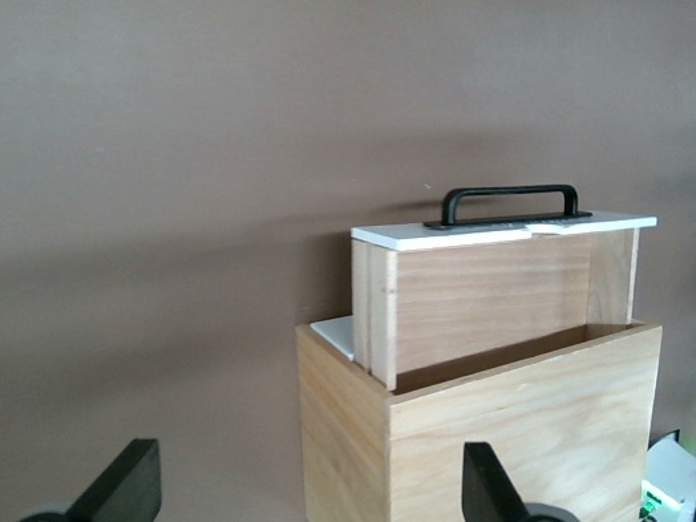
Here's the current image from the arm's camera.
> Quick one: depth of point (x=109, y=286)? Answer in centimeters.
48.0 cm
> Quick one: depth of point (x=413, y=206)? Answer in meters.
0.621 m
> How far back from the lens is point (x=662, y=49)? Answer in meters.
0.764 m
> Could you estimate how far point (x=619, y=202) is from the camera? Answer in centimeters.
79.6 cm
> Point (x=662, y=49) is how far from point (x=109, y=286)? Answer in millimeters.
823 mm
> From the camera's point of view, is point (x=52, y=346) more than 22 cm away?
yes
